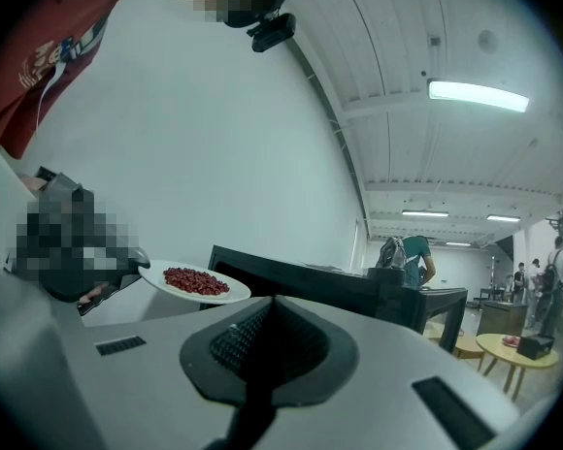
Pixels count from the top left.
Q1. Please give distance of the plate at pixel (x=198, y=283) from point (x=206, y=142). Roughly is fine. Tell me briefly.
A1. Straight-line distance, the plate at pixel (x=198, y=283) to point (x=206, y=142): 51 centimeters.

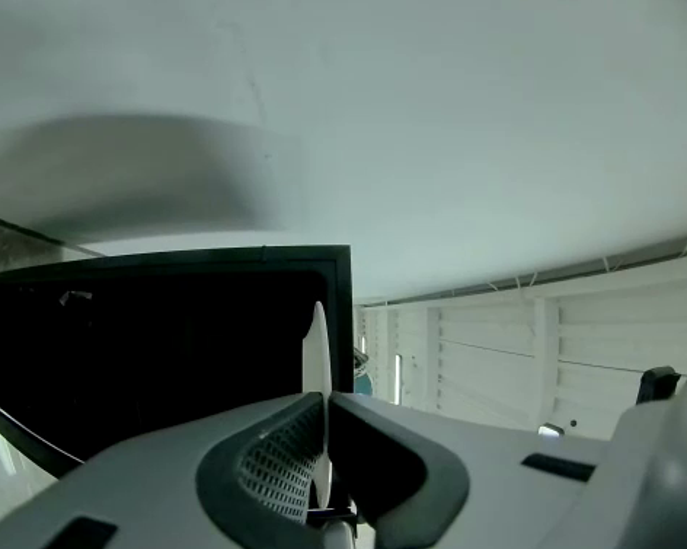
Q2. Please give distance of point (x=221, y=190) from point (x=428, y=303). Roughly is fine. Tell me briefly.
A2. Straight-line distance, point (x=221, y=190) to point (x=428, y=303): 346 centimeters.

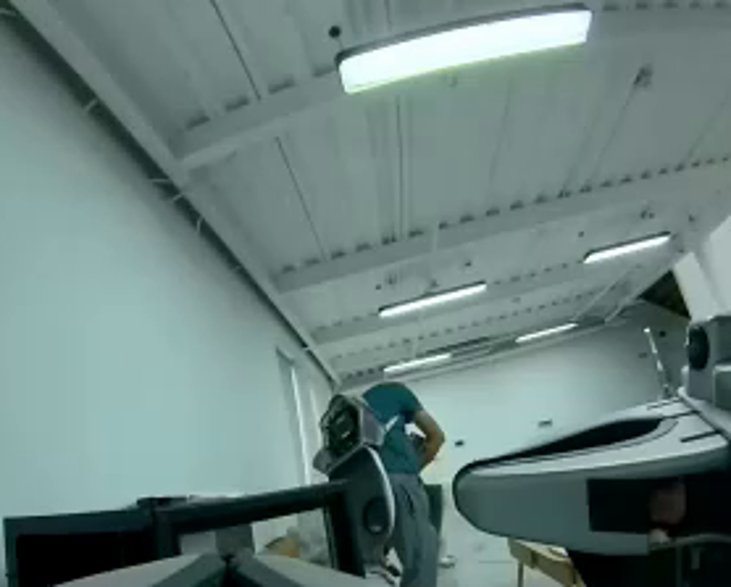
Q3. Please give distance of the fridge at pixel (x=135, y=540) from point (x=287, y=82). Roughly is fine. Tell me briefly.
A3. Straight-line distance, the fridge at pixel (x=135, y=540) to point (x=287, y=82): 224 centimeters.

